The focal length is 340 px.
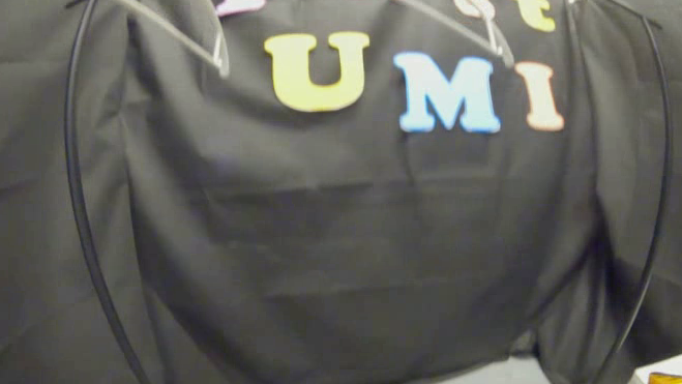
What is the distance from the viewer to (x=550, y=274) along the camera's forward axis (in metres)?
1.139

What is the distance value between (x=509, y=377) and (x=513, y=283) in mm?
513

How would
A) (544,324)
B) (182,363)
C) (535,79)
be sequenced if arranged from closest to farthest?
(182,363) → (535,79) → (544,324)

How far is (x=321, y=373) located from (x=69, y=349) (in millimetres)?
877

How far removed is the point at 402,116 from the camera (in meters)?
1.000

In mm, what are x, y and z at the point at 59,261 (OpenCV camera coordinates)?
(-714, 154, 596)

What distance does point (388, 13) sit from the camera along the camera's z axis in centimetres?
99.2

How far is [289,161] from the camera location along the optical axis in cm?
95.8

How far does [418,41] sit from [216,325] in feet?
4.117

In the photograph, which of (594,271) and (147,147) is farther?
(594,271)

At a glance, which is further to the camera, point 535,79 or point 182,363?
point 535,79

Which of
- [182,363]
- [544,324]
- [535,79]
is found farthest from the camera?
[544,324]

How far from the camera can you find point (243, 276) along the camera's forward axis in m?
0.940

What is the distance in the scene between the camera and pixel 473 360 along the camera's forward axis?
118.7 cm

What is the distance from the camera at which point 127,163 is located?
2.885ft

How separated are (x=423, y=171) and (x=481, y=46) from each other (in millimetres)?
577

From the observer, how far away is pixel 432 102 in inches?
39.48

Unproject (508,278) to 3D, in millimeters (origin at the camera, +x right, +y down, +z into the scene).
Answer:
(649, 353, 1114)

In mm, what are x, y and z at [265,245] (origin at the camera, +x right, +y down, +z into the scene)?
(-224, 176, 946)

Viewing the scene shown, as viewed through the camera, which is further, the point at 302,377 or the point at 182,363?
the point at 302,377

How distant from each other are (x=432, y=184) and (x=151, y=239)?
2.887ft

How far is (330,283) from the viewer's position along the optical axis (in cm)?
98.3

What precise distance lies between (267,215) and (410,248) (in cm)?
45.6
